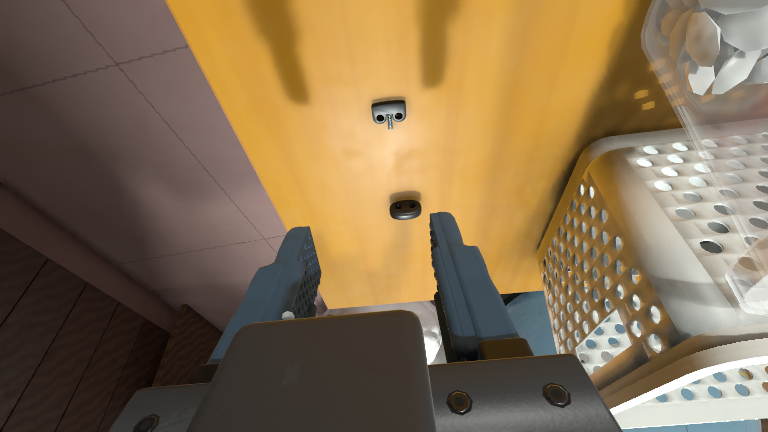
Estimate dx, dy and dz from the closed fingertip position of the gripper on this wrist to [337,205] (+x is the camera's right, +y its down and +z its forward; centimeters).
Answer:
(-2.7, -2.1, 7.4)

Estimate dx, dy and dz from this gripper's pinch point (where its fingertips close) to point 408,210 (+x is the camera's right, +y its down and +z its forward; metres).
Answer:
(0.022, -0.017, 0.065)

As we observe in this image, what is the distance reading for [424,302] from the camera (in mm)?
1434

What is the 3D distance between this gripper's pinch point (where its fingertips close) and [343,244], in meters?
0.114

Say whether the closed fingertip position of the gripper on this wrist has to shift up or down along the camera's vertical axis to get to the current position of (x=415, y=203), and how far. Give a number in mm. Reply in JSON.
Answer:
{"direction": "up", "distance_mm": 22}

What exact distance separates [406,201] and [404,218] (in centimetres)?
1.2

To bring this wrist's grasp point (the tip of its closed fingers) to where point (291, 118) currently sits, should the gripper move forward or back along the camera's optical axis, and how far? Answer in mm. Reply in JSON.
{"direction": "forward", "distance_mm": 19}

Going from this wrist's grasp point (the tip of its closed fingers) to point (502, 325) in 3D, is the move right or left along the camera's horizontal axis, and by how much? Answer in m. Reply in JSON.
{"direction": "right", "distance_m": 0.037}

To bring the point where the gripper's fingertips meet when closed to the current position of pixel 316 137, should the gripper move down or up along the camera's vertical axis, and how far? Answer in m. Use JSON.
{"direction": "up", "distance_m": 0.058}

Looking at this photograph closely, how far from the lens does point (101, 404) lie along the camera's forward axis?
1086mm

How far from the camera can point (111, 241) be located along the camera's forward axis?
1086mm

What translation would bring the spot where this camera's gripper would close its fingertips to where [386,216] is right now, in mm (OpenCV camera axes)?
(7, -13, 85)

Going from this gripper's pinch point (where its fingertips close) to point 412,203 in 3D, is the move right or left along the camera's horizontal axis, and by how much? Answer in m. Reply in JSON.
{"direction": "right", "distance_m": 0.025}

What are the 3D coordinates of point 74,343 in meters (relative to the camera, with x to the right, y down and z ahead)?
(-0.949, 0.391, 1.018)

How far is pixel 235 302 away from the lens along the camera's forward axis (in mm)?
1460

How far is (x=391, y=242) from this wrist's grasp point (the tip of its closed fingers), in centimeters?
11.2

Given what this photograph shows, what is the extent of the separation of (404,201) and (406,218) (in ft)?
0.041

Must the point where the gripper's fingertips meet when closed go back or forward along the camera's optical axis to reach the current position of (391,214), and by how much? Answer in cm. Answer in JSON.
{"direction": "forward", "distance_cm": 6.7}

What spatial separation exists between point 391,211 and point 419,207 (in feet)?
0.063

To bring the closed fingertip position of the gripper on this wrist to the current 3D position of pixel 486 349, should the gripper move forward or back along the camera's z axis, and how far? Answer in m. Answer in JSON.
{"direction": "back", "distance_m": 0.077}
